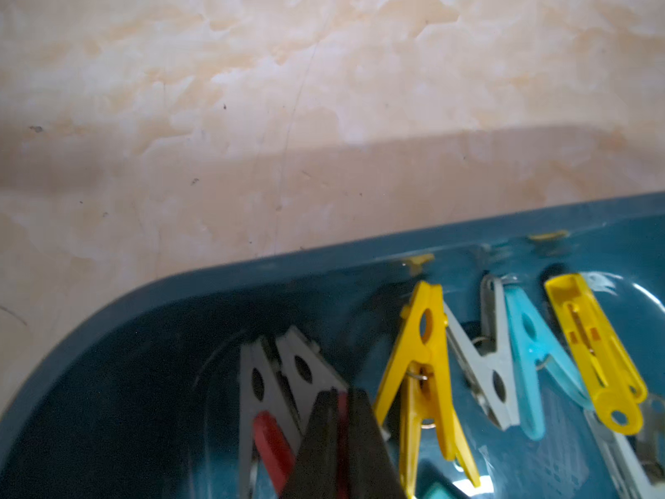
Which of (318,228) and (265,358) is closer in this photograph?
(265,358)

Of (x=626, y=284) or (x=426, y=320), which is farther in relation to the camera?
(x=626, y=284)

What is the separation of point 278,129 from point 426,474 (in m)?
0.16

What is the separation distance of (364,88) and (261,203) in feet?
0.25

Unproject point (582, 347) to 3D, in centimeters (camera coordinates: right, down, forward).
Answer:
(10.3, 3.8, 11.3)

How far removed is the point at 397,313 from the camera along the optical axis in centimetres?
12.2

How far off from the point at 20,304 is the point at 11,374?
0.03 metres

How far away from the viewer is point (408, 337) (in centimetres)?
10.0

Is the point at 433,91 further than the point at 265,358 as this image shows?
Yes

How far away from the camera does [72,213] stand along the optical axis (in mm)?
130

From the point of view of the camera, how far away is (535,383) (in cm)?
11.1

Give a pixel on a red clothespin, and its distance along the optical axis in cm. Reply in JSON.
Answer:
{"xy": [270, 436], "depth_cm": 9.8}

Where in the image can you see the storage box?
(240,268)

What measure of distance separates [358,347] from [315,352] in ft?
0.07

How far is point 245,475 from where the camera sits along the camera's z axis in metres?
0.10

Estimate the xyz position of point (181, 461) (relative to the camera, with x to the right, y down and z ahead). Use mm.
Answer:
(-57, 76, 109)

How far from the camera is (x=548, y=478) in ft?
0.38

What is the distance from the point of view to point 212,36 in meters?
0.14

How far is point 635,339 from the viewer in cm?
12.5
